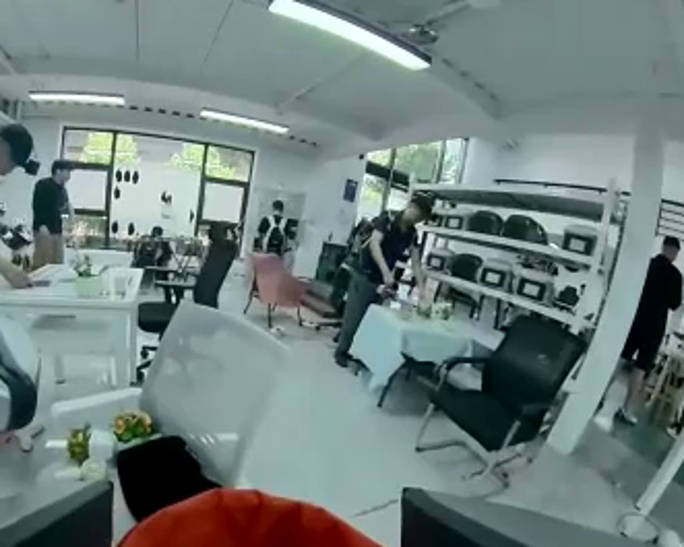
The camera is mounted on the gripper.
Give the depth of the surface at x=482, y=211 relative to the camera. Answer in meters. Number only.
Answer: 3.00
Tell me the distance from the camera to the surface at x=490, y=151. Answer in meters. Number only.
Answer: 8.86
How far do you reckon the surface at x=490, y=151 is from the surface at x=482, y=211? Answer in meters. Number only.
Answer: 7.12
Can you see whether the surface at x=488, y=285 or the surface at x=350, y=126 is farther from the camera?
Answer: surface at x=350, y=126
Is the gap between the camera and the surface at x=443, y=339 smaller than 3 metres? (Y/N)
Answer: Y
